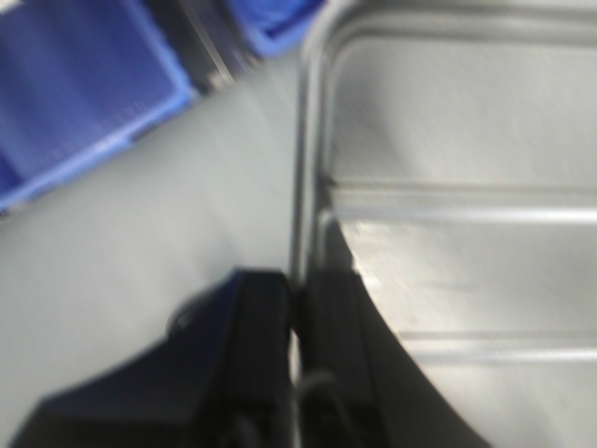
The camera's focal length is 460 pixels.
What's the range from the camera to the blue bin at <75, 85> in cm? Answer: 77.8
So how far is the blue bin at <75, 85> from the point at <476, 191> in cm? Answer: 78.8
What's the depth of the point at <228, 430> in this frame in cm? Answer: 7.0
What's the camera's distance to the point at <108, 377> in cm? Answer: 6.9
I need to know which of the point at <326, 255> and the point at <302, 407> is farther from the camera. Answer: point at <326, 255>
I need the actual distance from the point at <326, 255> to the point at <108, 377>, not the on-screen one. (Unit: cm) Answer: 6.9
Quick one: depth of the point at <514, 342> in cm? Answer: 15.2
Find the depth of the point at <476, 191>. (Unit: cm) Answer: 13.5
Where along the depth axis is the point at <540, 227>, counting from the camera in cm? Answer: 14.0
